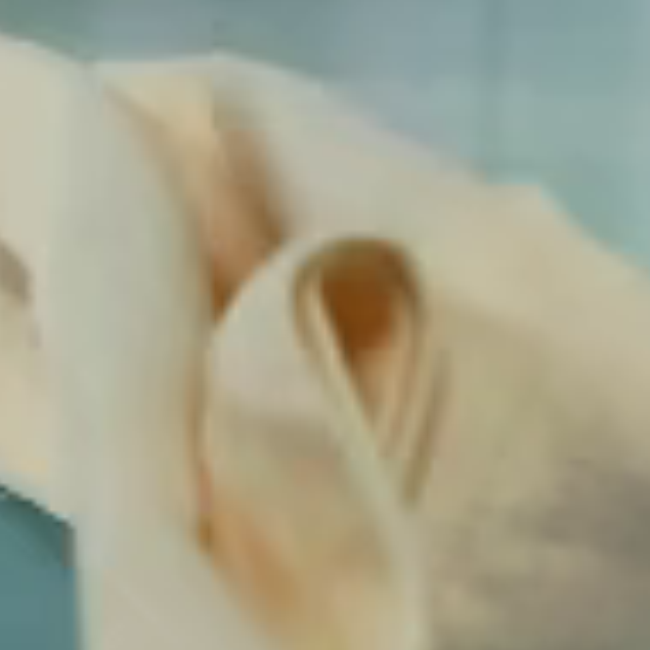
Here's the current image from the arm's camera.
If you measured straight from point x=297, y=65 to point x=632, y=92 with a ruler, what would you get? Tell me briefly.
The direct distance between point x=297, y=65 and point x=632, y=92 works out to 9 cm.

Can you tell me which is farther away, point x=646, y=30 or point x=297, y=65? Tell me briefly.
Between point x=646, y=30 and point x=297, y=65, the one lying at greater depth is point x=297, y=65.

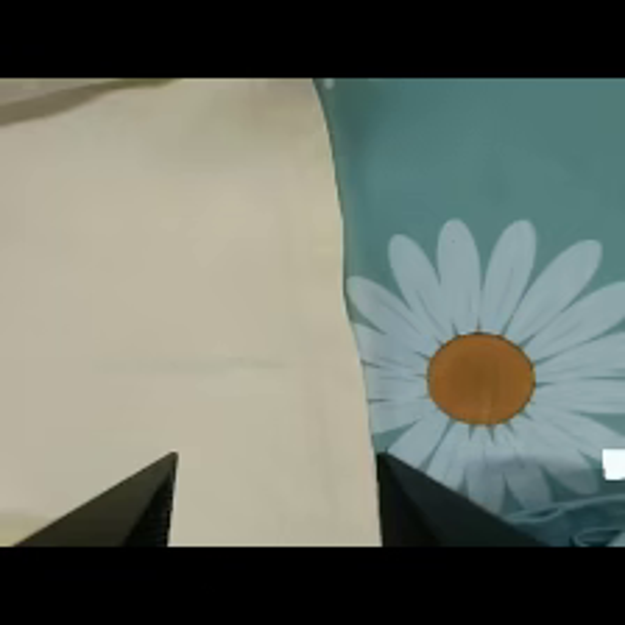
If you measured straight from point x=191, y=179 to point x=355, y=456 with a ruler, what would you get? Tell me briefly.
The direct distance between point x=191, y=179 and point x=355, y=456 works out to 13 cm.

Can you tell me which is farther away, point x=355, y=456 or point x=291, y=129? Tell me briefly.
Between point x=355, y=456 and point x=291, y=129, the one lying at greater depth is point x=355, y=456.

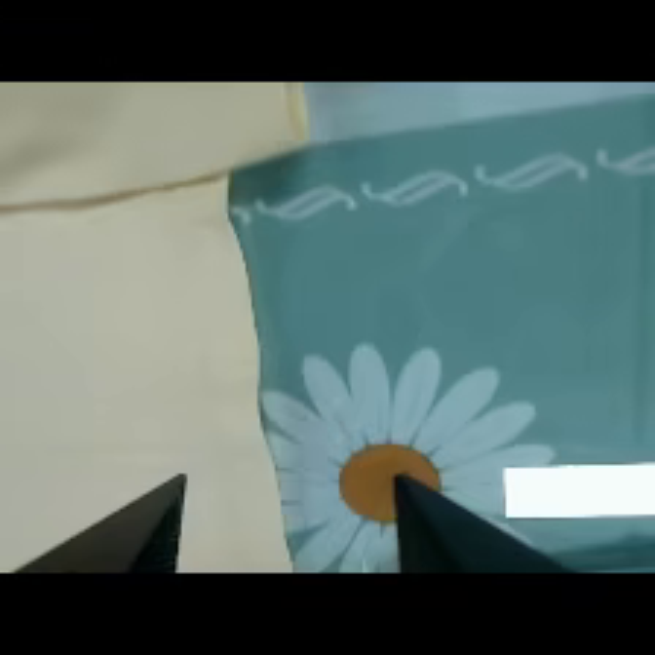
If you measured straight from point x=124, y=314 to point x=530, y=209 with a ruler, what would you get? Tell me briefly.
The direct distance between point x=124, y=314 and point x=530, y=209 works out to 15 cm.

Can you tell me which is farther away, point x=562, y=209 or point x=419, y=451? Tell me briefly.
Between point x=562, y=209 and point x=419, y=451, the one lying at greater depth is point x=419, y=451.

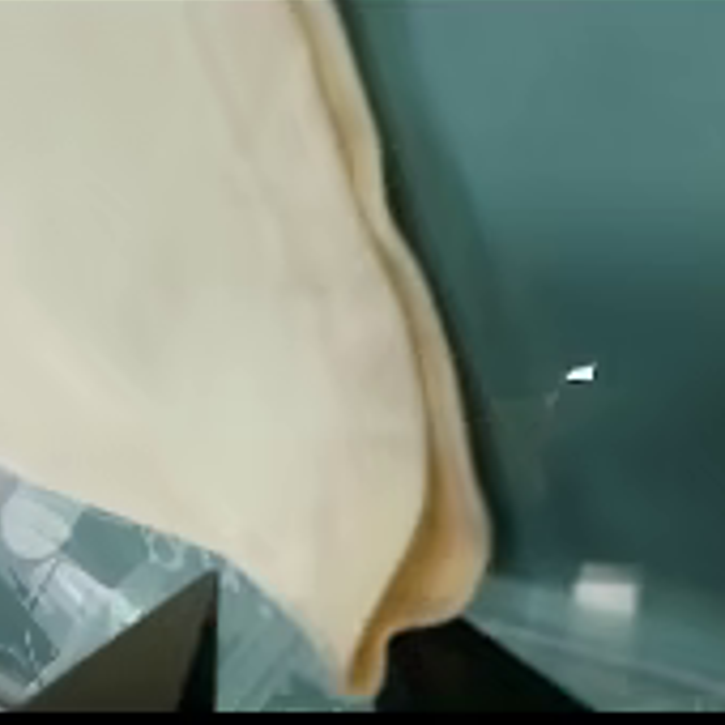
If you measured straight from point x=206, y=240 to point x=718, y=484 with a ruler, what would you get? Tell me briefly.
The direct distance between point x=206, y=240 and point x=718, y=484 works out to 7 cm.

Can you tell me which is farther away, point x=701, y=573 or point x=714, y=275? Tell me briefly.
Between point x=701, y=573 and point x=714, y=275, the one lying at greater depth is point x=701, y=573.

